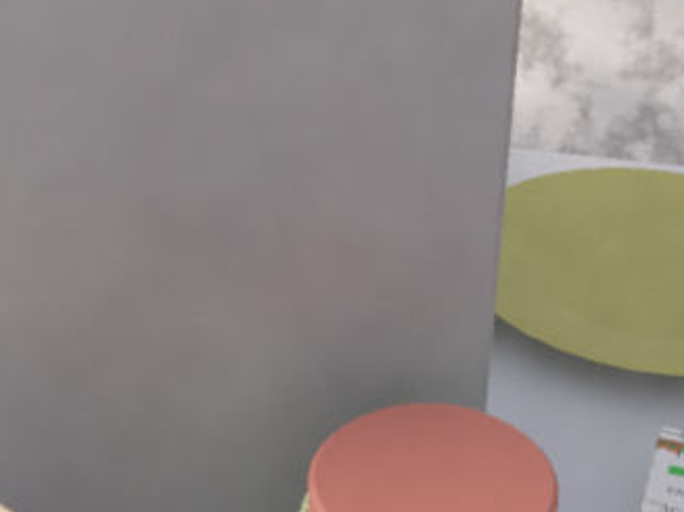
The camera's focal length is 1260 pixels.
Does the spot at (229,504) lie beyond 8 inches of the camera? Return a boolean. -> true
Does the plate at pixel (670,272) lie beyond 15 inches of the camera? Return a boolean. -> true
Does the spot at (67,510) lie beyond 7.3 inches of the camera? Return a boolean. -> true
Does the spot at (162,333) lie beyond 9 inches of the camera? Return a boolean. -> true
